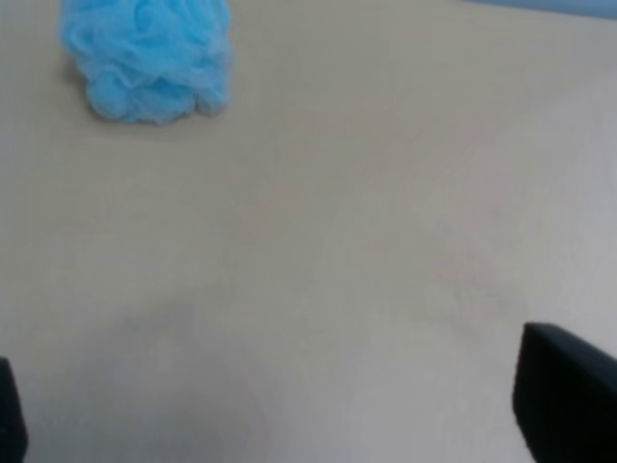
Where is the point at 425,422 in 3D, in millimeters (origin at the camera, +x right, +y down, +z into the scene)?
(68, 109, 363)

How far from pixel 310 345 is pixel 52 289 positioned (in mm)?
187

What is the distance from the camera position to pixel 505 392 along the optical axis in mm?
373

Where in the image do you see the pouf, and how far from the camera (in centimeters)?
(146,57), 45.6 centimeters

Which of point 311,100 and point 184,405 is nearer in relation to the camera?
point 184,405

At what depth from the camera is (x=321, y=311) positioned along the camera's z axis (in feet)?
1.33

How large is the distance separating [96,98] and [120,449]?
28.0 centimetres

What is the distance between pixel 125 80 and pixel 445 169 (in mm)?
265

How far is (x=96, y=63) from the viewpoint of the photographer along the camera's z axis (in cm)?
47.4

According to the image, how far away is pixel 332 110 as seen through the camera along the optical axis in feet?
1.70

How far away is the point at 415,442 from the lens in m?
0.36

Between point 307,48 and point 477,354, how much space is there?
1.095 feet

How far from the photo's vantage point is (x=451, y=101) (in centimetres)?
52.3

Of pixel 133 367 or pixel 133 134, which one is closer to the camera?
pixel 133 367

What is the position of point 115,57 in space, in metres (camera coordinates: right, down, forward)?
(-0.154, -0.145, 0.463)

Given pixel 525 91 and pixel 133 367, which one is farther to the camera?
pixel 525 91

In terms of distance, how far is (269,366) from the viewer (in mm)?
385

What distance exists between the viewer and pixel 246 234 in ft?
1.46
